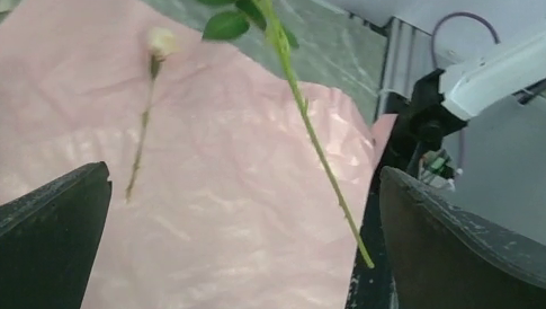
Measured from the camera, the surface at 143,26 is 70 cm away.
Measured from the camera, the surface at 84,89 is 63 cm away.
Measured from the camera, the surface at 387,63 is 87 cm away.
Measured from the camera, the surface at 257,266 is 61 cm away.
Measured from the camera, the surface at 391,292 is 67 cm away.
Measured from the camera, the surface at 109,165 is 59 cm away.
